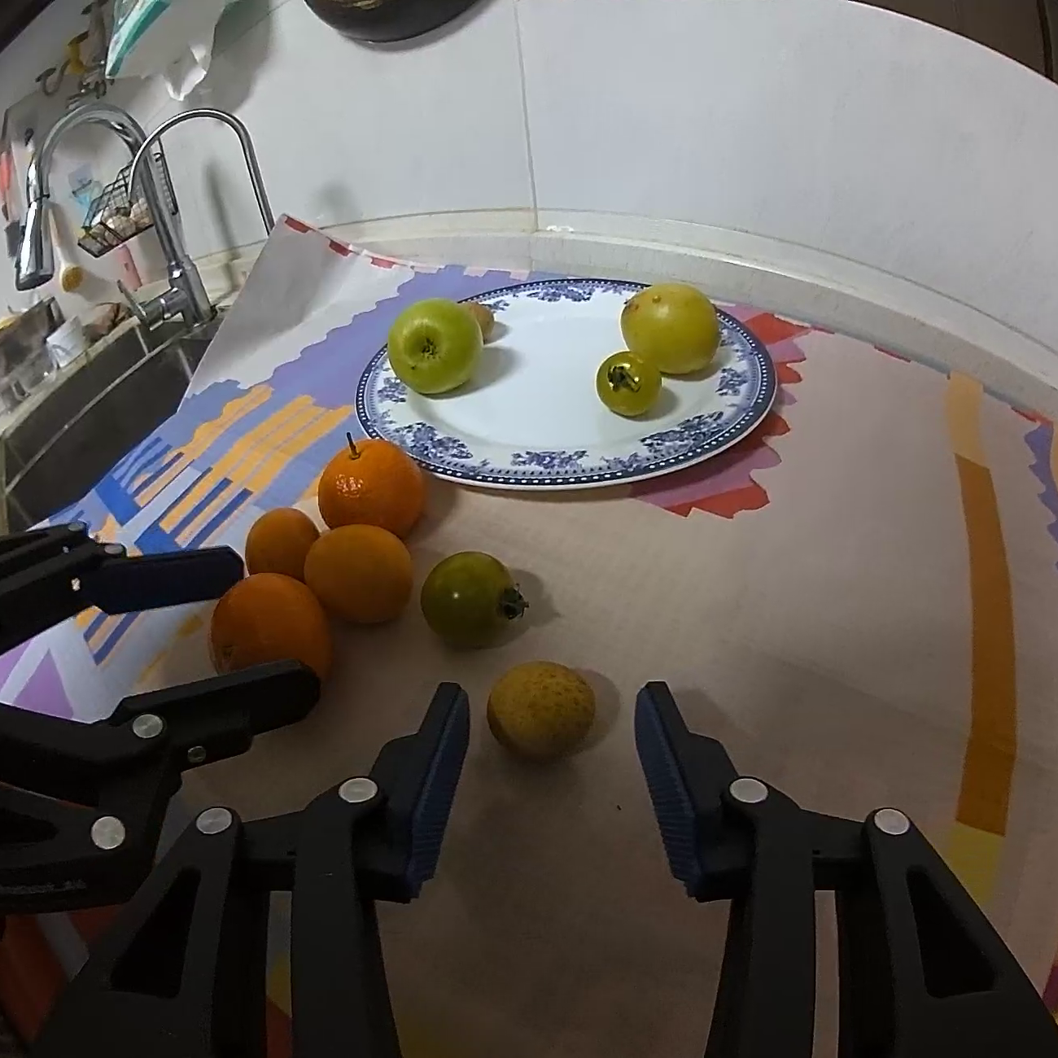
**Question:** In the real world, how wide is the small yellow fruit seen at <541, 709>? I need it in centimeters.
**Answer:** Best guess: 2.8 cm.

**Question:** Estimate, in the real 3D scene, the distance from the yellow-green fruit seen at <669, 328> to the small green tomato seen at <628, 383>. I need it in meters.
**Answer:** Just about 0.042 m.

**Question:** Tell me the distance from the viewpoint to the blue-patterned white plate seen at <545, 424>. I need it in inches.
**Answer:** Somewhere near 8.7 in.

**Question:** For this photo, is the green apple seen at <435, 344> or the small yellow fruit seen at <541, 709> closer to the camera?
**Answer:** Going with the small yellow fruit.

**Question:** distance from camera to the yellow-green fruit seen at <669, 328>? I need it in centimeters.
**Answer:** I'd estimate 21.3 cm.

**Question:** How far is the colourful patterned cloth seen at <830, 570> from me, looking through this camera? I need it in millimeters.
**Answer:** Roughly 162 mm from the viewpoint.

